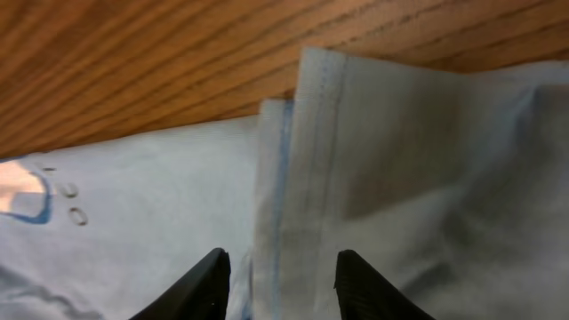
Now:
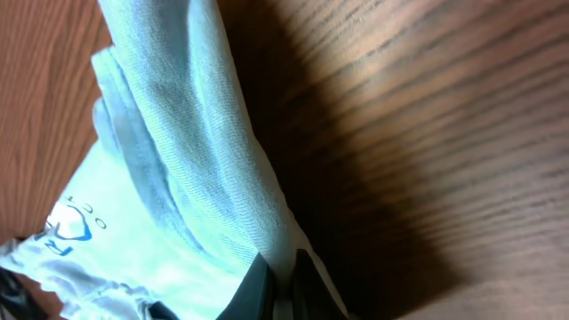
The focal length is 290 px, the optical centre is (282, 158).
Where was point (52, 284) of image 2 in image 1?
out of view
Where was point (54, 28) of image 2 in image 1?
out of view
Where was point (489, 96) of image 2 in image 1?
out of view
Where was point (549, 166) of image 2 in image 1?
out of view
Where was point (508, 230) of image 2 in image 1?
out of view
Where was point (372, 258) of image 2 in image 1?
out of view
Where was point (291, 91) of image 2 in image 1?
out of view
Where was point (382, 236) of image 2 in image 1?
out of view
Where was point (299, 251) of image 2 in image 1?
on the gripper
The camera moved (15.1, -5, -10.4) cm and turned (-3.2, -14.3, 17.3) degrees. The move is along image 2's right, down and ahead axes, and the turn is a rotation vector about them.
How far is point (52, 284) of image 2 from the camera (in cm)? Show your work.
Match in image 1: out of view, so can't triangulate
Depth ≈ 36.3 cm
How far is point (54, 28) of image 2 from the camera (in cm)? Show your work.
Match in image 1: out of view, so can't triangulate
Depth ≈ 18.5 cm
